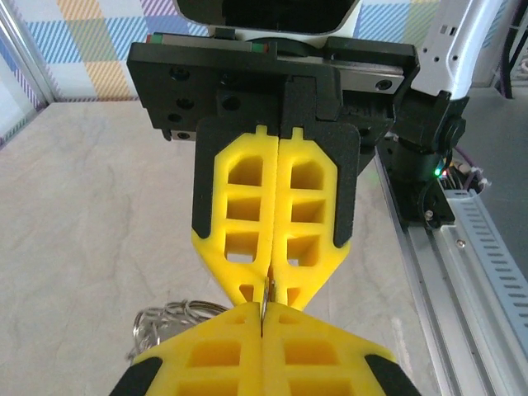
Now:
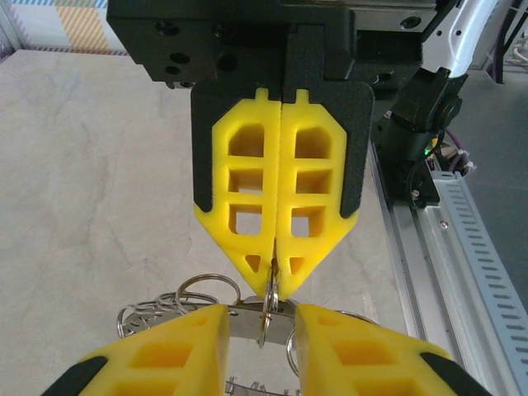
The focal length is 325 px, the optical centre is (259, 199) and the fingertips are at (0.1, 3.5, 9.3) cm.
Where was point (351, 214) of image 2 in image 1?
[344, 243]
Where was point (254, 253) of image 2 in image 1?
[248, 282]
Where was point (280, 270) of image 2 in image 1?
[276, 299]
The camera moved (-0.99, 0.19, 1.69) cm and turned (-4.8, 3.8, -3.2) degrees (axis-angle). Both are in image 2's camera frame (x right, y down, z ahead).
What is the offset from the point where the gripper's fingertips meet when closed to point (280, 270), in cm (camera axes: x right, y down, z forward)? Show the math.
Same point in image 1: (276, 299)
Lens distortion: small
Without the rotation = (276, 299) rotated by (4.8, -3.8, 3.2) degrees = (250, 270)
Shift in x = 250 − 280 = -30 px
Pixels from centre = 250 − 259 = -9 px
Depth = (focal length × move right − pixels from centre × move ahead) / shift = (325 × (-0.99) − (-9) × 1.69) / (-30) = (-321.75 − (-15.21)) / (-30) = -306.54 / (-30) = 10.2 cm
Right of the camera = (x − centre x) × depth / focal length = (280 − 259) × 10.2 / 325 = 0.7 cm
Down from the camera = (y − centre y) × depth / focal length = (270 − 199) × 10.2 / 325 = 2.2 cm
Offset = (right, down, depth) − fingertips = (0.7, 2.2, 10.2) − (0.1, 3.5, 9.3) = (0.6, -1.3, 0.9) cm
Would closing now pinch that exact spot? maybe
